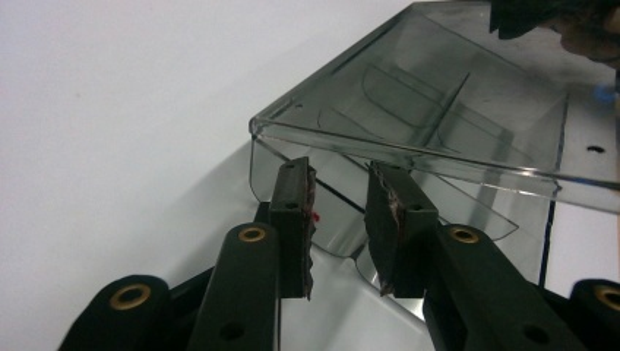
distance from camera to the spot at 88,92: 18.3 centimetres
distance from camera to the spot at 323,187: 17.6 centimetres
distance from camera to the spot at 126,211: 14.6 centimetres
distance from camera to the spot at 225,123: 19.0 centimetres
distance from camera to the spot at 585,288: 6.3 centimetres
